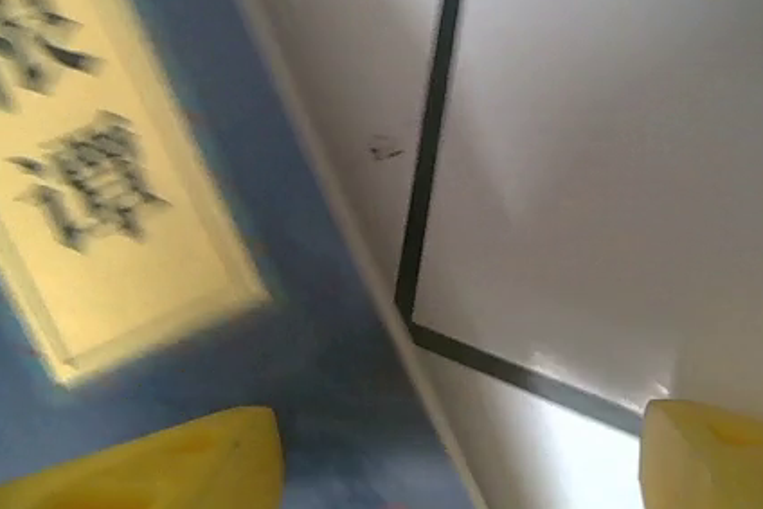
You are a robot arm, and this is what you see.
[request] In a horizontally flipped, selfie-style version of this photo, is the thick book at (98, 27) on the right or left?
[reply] right
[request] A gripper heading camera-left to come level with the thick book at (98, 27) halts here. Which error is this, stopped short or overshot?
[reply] stopped short
